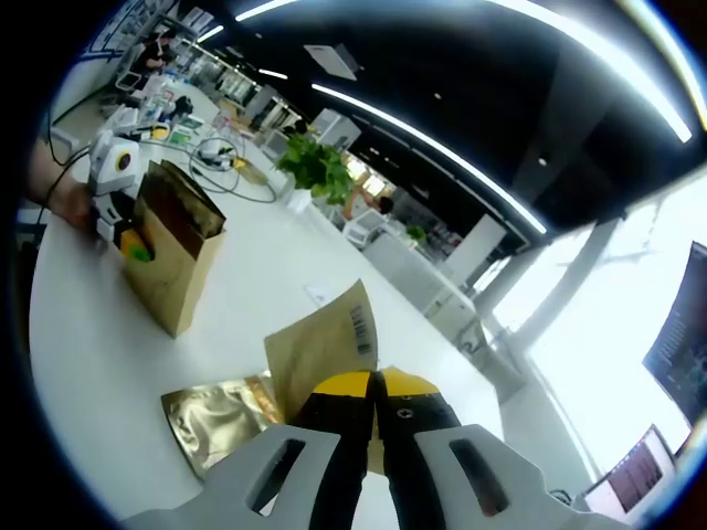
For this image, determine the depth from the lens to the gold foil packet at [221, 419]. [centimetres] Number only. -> 16.7
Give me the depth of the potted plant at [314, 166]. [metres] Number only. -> 0.828
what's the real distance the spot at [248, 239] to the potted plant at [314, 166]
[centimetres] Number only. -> 45.1
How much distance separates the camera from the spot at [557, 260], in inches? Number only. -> 107.3
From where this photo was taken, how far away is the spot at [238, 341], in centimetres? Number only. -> 28.3
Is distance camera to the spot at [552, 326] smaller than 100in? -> Yes
